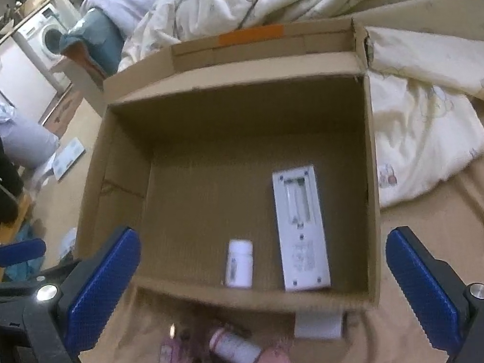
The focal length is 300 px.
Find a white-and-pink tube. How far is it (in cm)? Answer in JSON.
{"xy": [233, 344], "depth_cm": 22.7}
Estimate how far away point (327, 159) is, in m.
0.315
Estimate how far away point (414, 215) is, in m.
0.272
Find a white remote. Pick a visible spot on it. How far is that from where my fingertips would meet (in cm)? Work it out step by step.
Where the fingertips would meet: pixel (268, 226), depth ≈ 12.9 cm
White remote: pixel (300, 227), depth ≈ 27.7 cm
Ahead = object depth - fingertip depth = 27.7 - 12.9 = 14.8 cm
Right of the fingertips ≈ 3.2 cm
Down from the fingertips ≈ 4.3 cm
Distance = √(ahead² + right² + down²) = √(14.8² + 3.2² + 4.3²) = 15.7 cm
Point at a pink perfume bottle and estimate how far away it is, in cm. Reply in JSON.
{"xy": [169, 355], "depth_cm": 24.0}
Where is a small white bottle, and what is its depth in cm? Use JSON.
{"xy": [239, 264], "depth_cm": 27.5}
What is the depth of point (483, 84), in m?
0.280
